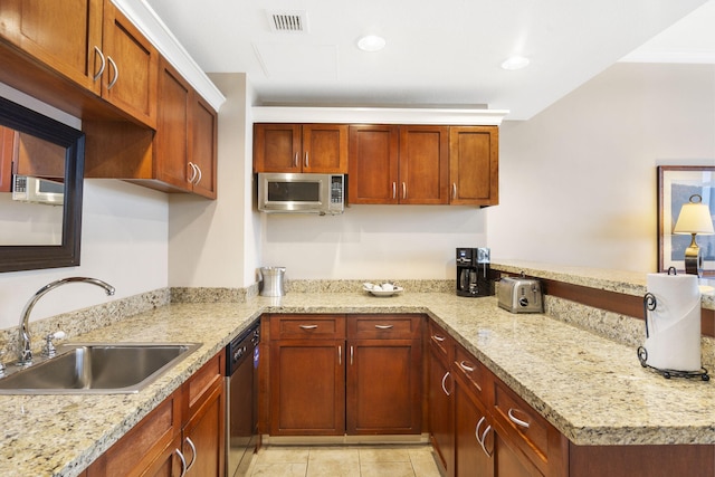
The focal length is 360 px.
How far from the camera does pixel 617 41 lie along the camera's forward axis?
2.04 metres

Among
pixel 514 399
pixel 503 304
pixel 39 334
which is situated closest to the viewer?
pixel 514 399

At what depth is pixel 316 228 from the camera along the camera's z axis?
3000 mm

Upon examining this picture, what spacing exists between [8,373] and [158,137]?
109 centimetres

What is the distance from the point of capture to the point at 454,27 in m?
1.92

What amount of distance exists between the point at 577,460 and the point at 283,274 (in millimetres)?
2222

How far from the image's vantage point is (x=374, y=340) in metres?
2.35

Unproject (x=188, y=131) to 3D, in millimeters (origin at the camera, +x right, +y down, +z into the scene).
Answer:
(-969, -614, 2041)

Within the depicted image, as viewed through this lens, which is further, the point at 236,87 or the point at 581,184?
the point at 581,184

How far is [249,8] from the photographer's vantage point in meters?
1.78

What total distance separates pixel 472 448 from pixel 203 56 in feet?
8.57

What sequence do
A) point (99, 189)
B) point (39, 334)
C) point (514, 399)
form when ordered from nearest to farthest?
1. point (514, 399)
2. point (39, 334)
3. point (99, 189)

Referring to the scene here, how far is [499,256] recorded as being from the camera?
3.39 metres

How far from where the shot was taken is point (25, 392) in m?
1.01

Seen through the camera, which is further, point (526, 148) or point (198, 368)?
point (526, 148)

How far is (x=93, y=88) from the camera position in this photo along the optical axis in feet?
4.14

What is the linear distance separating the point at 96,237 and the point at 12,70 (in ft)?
2.83

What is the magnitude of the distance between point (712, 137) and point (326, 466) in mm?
4628

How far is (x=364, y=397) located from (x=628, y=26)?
103 inches

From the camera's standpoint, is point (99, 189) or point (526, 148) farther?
point (526, 148)

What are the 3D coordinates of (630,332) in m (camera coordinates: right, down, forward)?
(1.08, 0.37, 1.41)

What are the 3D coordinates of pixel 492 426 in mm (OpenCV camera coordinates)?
(483, 674, 1279)

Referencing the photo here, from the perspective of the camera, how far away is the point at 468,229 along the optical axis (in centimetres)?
304
